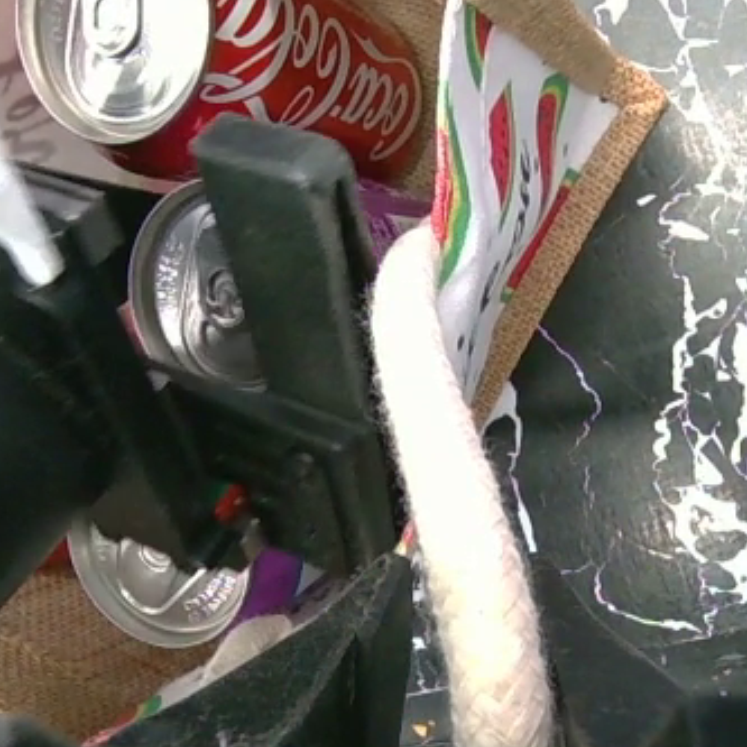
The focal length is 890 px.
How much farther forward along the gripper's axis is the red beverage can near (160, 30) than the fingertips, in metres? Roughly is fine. 0.12 metres
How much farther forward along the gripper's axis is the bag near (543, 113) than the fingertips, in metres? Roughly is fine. 0.13 metres
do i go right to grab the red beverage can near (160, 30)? no
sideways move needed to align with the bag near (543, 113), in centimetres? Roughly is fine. 2 centimetres right
